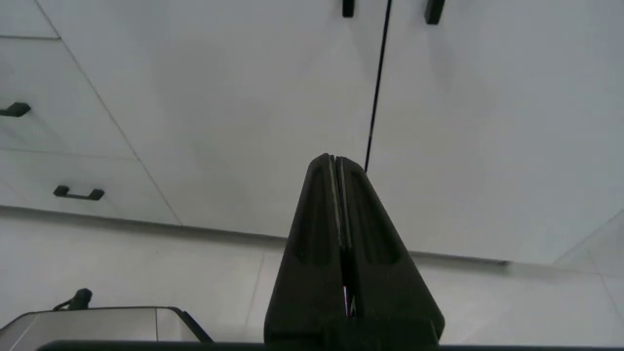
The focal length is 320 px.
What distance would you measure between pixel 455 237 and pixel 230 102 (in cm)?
44.9

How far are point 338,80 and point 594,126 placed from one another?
0.951 ft

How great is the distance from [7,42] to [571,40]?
0.596m

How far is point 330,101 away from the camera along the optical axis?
36.7 centimetres

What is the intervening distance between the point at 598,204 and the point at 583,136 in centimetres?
15.7

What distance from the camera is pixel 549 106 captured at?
33.5cm

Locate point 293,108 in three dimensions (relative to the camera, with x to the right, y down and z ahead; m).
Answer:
(-0.021, -0.080, 0.384)

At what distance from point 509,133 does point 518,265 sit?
1.570 feet

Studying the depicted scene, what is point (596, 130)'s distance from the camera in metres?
0.349

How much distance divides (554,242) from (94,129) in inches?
30.18

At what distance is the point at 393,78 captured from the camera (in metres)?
0.333

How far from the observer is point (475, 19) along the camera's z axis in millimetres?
275

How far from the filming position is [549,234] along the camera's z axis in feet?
1.693

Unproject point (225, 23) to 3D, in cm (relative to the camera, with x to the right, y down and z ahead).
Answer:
(-8.4, -14.8, 30.7)

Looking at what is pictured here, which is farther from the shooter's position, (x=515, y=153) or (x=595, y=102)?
(x=515, y=153)

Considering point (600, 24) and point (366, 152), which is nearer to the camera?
point (600, 24)

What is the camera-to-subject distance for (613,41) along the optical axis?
273mm

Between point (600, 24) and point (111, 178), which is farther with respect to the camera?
point (111, 178)

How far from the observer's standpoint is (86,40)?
34.4cm

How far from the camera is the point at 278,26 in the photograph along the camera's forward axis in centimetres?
30.3

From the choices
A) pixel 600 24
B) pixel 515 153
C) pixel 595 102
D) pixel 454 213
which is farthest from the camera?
pixel 454 213

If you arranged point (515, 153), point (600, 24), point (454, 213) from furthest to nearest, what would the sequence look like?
1. point (454, 213)
2. point (515, 153)
3. point (600, 24)

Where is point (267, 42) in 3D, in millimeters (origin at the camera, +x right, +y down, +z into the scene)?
(-44, -133, 317)
